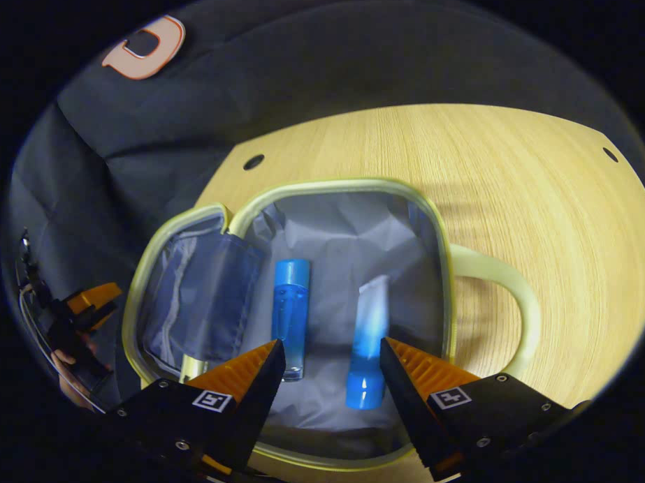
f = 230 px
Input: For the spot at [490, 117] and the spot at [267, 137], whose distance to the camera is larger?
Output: the spot at [267, 137]
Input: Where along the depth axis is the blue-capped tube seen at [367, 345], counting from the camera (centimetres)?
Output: 15.5 cm
